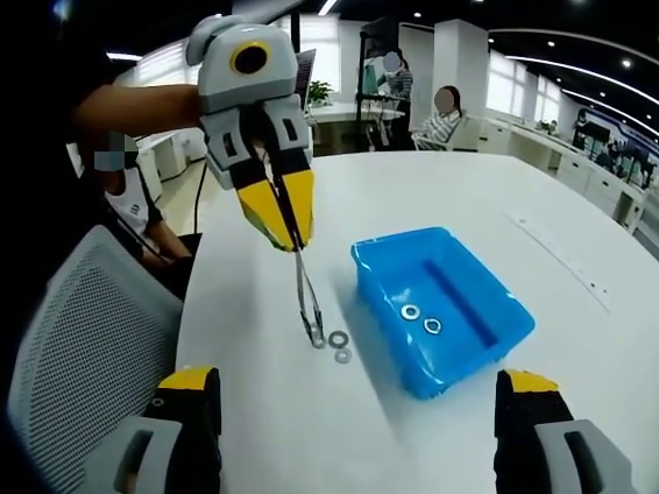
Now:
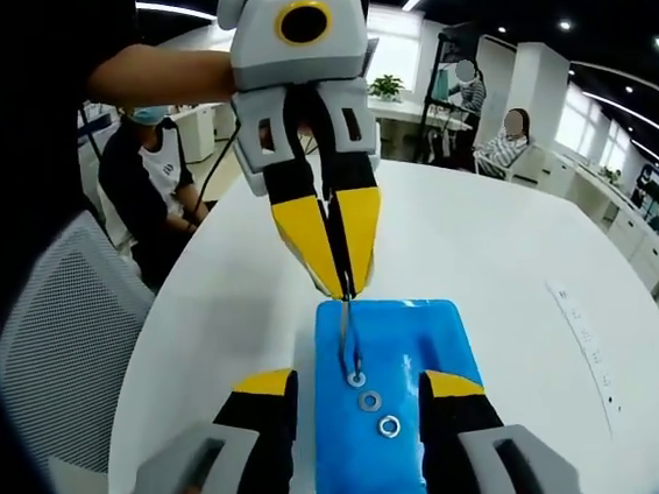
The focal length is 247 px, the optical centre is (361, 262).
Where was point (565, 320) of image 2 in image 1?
[531, 238]
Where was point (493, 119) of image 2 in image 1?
[423, 101]
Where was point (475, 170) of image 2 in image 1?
[415, 149]
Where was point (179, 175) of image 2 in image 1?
[148, 213]
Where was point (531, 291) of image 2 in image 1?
[496, 223]
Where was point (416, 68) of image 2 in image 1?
[339, 69]
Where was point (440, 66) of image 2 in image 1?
[366, 63]
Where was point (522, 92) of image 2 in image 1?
[446, 69]
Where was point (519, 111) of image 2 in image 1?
[449, 88]
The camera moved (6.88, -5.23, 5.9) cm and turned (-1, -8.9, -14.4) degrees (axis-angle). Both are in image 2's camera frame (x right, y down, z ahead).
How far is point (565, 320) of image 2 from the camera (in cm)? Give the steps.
In image 1: (531, 238)
Lens distortion: too large to triangulate
Estimated depth ≈ 26.9 cm
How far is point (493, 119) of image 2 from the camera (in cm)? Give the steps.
In image 1: (423, 101)
Lens distortion: too large to triangulate
Estimated depth ≈ 323.7 cm
